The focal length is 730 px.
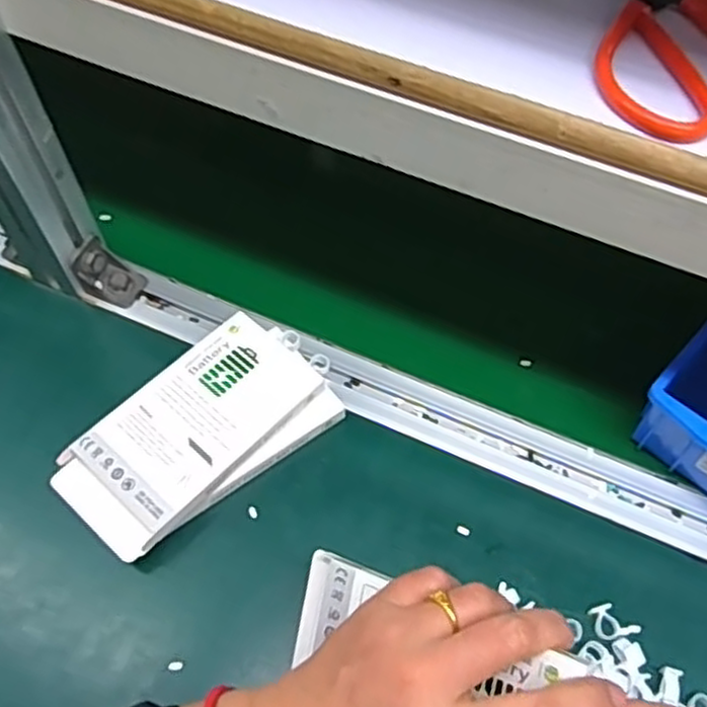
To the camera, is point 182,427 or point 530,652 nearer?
point 530,652

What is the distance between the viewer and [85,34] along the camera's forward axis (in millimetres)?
402

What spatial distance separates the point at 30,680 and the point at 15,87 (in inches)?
12.35

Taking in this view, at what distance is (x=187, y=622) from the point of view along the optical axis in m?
0.399

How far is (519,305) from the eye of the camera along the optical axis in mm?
783

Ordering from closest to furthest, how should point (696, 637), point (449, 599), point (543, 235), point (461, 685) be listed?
point (461, 685) < point (449, 599) < point (696, 637) < point (543, 235)

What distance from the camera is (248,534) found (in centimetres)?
42.6

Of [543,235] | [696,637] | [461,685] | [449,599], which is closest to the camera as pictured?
[461,685]

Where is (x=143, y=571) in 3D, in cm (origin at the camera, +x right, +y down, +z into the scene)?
(-12.0, 12.5, 41.6)

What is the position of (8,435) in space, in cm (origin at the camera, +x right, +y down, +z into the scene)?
(-21.3, 5.1, 46.1)

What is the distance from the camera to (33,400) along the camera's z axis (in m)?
0.475

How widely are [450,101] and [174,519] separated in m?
0.262

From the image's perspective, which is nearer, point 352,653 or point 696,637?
point 352,653

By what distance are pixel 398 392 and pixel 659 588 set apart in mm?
199

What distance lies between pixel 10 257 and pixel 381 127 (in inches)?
12.78

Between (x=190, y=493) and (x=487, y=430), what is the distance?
190mm

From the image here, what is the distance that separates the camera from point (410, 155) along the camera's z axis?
333 millimetres

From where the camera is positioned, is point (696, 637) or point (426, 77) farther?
point (696, 637)

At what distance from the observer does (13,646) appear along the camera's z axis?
0.392 m

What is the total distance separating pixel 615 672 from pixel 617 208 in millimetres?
238

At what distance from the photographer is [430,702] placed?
10.42 inches

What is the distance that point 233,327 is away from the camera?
470 mm

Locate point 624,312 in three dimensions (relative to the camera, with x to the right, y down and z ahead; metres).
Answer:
(0.274, -0.041, 0.725)
